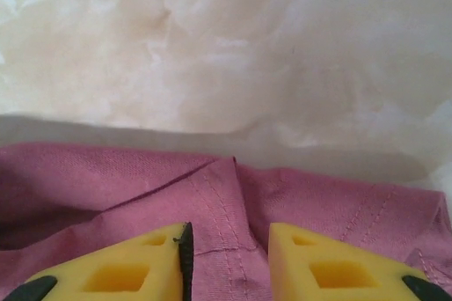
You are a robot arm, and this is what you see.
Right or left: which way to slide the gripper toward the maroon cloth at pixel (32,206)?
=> Left
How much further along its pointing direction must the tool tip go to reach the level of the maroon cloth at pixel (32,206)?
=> 4.5 cm
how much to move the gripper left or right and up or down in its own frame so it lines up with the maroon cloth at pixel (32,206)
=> Left by 8.4 cm; down by 2.8 cm
